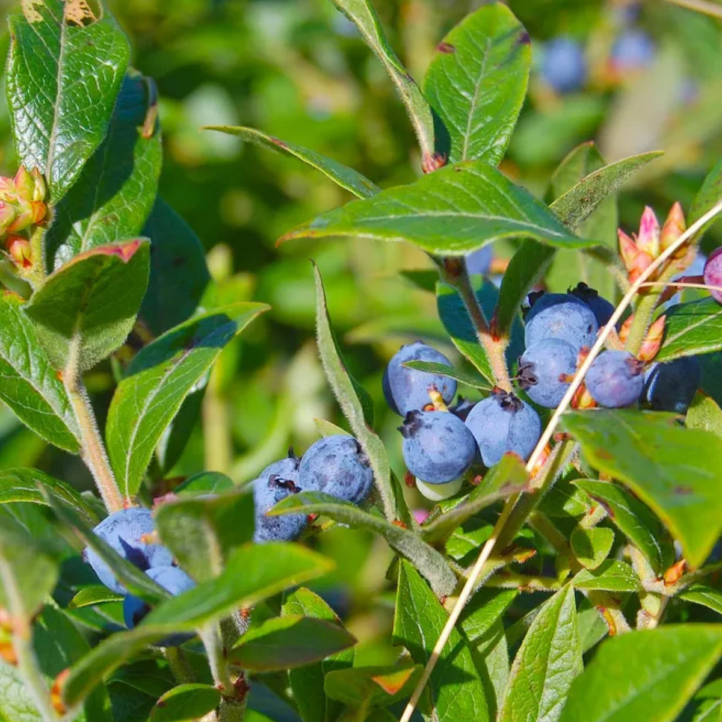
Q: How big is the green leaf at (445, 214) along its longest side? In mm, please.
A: 34 mm
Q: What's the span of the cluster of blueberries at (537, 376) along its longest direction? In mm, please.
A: 37 mm
